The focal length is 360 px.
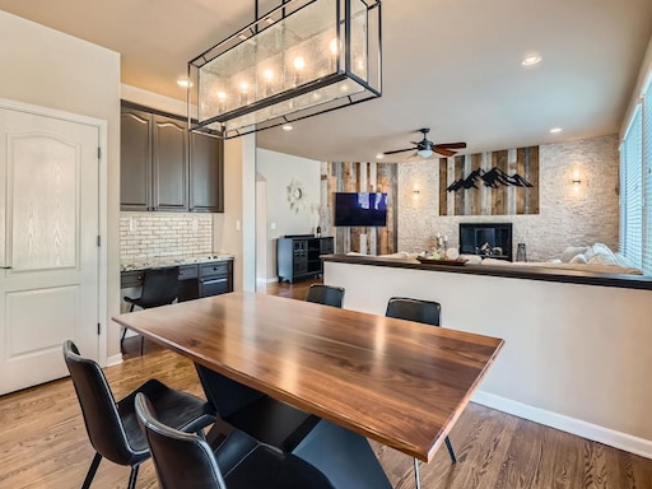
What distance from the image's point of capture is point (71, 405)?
2533mm

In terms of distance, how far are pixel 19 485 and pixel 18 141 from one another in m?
2.22

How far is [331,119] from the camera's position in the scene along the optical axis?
4.88 metres

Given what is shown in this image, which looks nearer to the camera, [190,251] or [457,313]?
[457,313]

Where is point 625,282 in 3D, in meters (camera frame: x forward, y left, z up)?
(1.94, -1.63, -0.20)

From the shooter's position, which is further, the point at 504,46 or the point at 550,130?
the point at 550,130

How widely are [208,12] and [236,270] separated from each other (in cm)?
283

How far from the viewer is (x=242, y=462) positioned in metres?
1.21

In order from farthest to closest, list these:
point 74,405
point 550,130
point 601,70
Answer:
point 550,130
point 601,70
point 74,405

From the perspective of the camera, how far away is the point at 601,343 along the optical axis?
2.07 m

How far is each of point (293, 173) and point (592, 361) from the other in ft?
21.0

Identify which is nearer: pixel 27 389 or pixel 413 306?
pixel 413 306

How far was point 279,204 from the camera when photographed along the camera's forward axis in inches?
293

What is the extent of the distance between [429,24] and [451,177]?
5418 mm

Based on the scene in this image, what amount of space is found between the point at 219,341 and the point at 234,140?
130 inches

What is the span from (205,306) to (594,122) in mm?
5884

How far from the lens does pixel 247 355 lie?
4.44ft

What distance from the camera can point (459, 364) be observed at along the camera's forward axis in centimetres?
127

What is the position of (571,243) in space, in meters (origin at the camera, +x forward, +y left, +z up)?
(6.32, -4.37, 0.03)

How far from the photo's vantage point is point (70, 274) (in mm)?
2902

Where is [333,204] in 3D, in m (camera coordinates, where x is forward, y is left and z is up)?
(8.44, -0.17, 0.97)

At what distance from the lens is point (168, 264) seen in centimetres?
381

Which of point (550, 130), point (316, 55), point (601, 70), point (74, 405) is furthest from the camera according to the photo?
point (550, 130)
